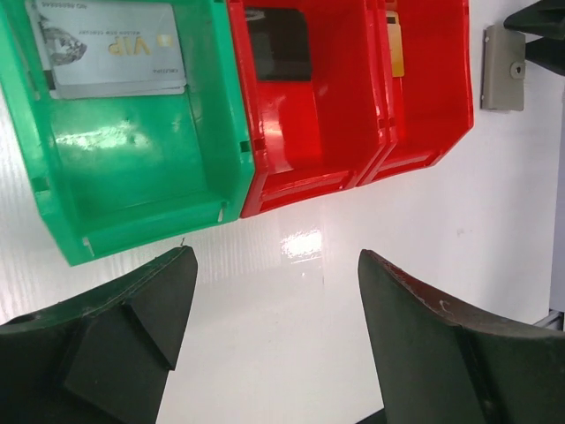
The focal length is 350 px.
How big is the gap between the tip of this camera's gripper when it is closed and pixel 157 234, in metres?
0.12

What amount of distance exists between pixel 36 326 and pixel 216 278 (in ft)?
0.80

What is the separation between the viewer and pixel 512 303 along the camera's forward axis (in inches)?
22.40

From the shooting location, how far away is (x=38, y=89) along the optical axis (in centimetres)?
21.9

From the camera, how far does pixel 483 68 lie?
1.439 ft

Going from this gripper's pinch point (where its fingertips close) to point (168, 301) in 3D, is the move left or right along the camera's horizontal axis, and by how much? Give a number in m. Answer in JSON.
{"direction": "left", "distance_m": 0.034}

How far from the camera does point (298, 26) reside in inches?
11.87

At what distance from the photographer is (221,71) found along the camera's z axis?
0.688 ft

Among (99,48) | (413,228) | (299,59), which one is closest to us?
(99,48)

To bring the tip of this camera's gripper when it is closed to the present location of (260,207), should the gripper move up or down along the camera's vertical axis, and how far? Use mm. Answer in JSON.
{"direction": "up", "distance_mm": 23}

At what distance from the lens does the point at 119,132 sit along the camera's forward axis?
0.25 meters

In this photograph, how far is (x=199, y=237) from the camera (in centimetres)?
29.1

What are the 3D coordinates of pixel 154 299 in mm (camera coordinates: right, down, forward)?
(-39, 25, 104)

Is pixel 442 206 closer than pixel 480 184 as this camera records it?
Yes

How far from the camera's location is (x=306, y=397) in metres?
0.37

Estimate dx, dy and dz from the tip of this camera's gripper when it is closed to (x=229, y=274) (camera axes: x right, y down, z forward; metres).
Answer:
(-0.044, 0.036, 0.160)

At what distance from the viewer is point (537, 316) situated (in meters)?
0.62

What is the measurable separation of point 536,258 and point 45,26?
0.73 meters

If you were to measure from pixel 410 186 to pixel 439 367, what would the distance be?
14.42 inches

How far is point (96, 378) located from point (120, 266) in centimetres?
21.0

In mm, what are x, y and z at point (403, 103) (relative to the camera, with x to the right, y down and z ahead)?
(134, -124, 382)

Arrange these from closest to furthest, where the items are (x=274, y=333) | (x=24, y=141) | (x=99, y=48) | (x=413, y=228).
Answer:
1. (x=24, y=141)
2. (x=99, y=48)
3. (x=274, y=333)
4. (x=413, y=228)

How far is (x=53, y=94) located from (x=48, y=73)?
0.01 metres

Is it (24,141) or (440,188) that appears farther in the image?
(440,188)

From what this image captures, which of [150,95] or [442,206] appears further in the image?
[442,206]

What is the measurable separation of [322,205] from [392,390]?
0.26 metres

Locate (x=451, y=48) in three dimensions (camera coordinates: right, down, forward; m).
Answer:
(0.160, -0.159, 0.324)
